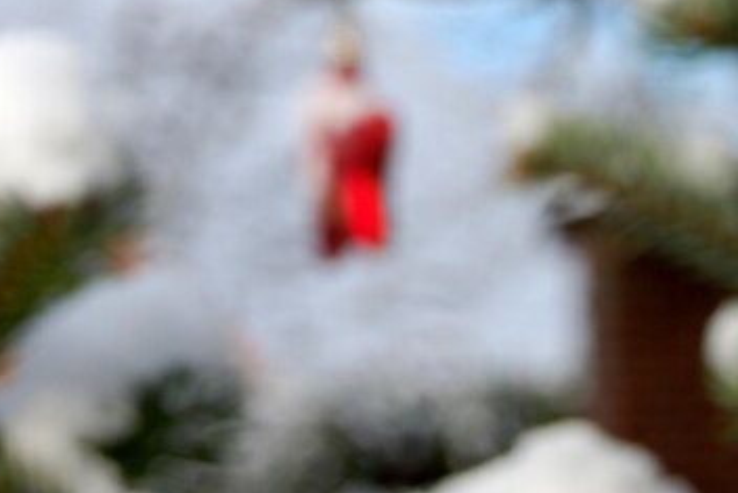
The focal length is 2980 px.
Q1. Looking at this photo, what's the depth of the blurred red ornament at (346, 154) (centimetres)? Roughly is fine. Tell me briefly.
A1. The camera is separated from the blurred red ornament at (346, 154) by 96 centimeters.

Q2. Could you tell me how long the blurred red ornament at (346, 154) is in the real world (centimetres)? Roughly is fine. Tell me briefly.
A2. The actual length of the blurred red ornament at (346, 154) is close to 7 centimeters.

